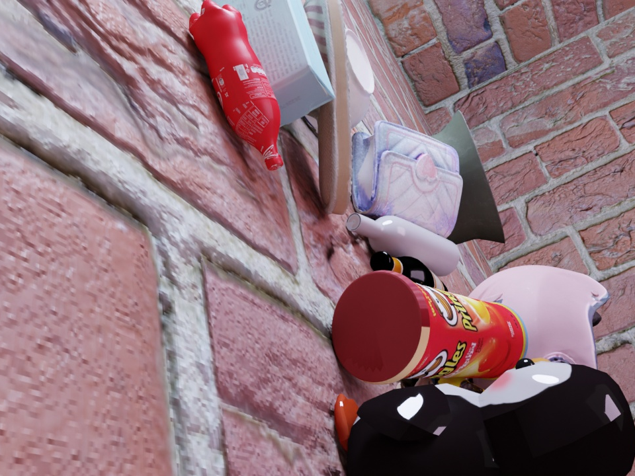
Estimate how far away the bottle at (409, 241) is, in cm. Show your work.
Edges: (347, 219), (458, 262)
Real span across the line of sight: about 14.8 cm
Span in pixels = sqrt((458 - 347)^2 + (262 - 219)^2) = 119 px
Focal length: about 610 px
Depth = focal length * real span / span in pixels = 610 * 14.8 / 119 = 75.9 cm
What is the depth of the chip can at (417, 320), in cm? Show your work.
Edges: (337, 303), (522, 357)
Real span across the line of sight: about 17.4 cm
Span in pixels = sqrt((522 - 337)^2 + (357 - 303)^2) = 193 px
Depth = focal length * real span / span in pixels = 610 * 17.4 / 193 = 55.0 cm
